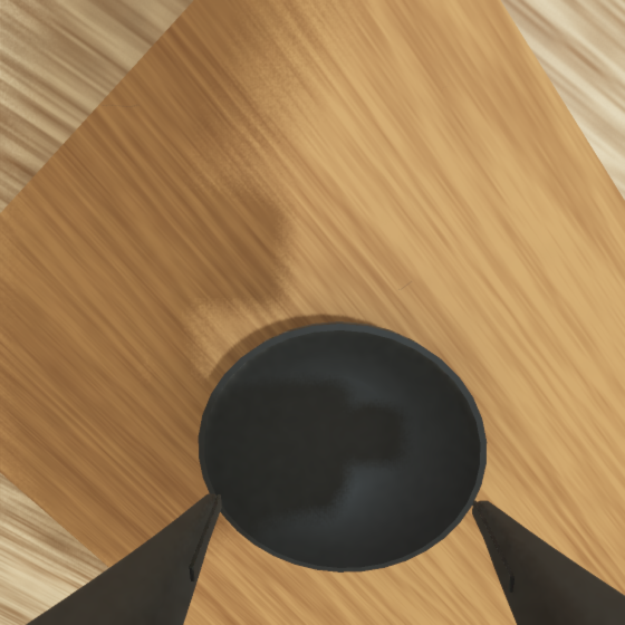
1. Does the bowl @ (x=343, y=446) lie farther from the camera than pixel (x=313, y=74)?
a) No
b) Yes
b)
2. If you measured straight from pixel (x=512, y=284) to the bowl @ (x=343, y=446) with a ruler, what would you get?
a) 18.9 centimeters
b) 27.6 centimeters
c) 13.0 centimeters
c)
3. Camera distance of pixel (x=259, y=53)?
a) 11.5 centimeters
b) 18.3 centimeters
b)
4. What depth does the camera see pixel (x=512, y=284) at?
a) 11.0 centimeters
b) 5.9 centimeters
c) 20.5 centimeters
c)
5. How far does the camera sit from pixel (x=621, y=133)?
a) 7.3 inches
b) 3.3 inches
a)
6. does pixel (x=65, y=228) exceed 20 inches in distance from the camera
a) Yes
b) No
b)
